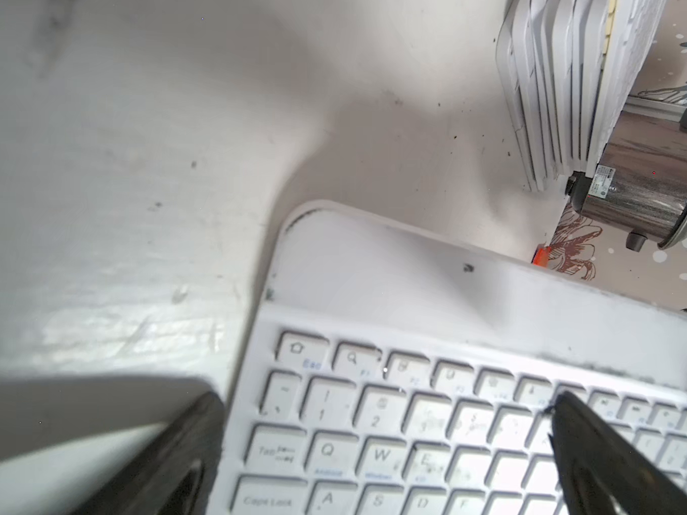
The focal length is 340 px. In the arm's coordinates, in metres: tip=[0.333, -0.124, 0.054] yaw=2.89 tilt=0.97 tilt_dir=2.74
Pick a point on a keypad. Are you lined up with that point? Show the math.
Keypad: pixel (428, 443)
Spot straight below the gripper: (362, 388)
Error right in the picture ≈ 0.008 m
Error up in the picture ≈ -0.025 m
Picture right, in the arm's axes = (cos(yaw), sin(yaw)) = (cos(2.89), sin(2.89)) = (-0.969, 0.249)
Picture up, in the arm's axes = (-sin(yaw), cos(yaw)) = (-0.249, -0.969)
Move = error right × picture right + error up × picture up = 0.008 × (-0.969, 0.249) + (-0.025) × (-0.249, -0.969) = (-0.002, 0.026) m
Target = tip + move = (0.333, -0.124) + (-0.002, 0.026) = (0.331, -0.098) m
Distance to move = √((-0.002)² + 0.026²) = 0.026 m
Lined up (within 0.02 m)? 0.026 ≥ 0.02, so no
